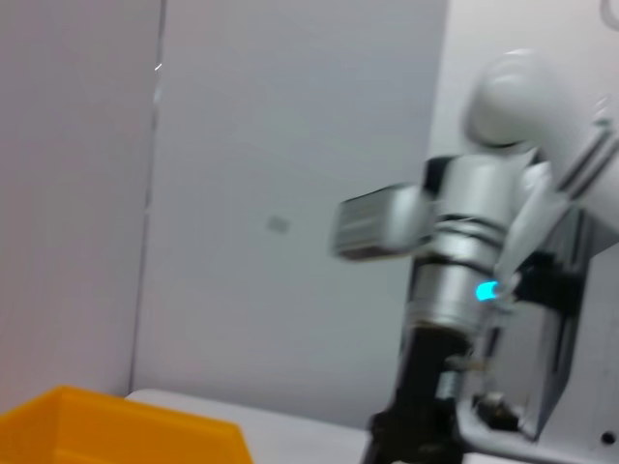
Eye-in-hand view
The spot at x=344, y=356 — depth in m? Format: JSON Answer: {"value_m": 0.88}
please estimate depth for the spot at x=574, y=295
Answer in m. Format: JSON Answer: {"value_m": 1.94}
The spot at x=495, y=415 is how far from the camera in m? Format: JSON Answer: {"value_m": 2.05}
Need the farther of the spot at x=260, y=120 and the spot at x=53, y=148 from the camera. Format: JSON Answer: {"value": "spot at x=260, y=120"}
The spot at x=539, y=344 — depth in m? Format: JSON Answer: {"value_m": 2.25}
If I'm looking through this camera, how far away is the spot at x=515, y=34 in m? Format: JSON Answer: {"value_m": 2.44}
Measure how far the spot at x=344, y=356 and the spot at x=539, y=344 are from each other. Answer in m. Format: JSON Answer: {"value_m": 1.62}
